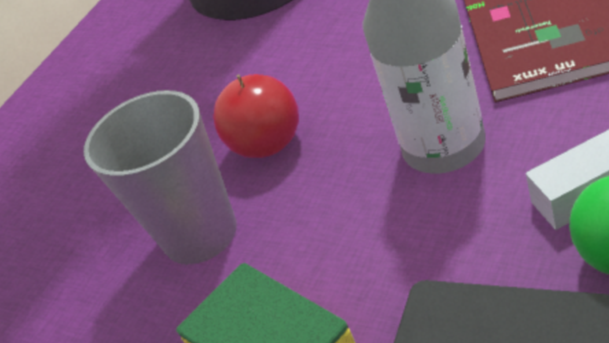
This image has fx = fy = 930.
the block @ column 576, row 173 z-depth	0.55 metres
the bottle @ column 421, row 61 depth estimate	0.56 metres
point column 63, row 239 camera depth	0.69 metres
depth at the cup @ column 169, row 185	0.57 metres
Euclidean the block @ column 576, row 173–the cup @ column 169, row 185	0.25 metres
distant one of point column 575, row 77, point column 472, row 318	point column 575, row 77
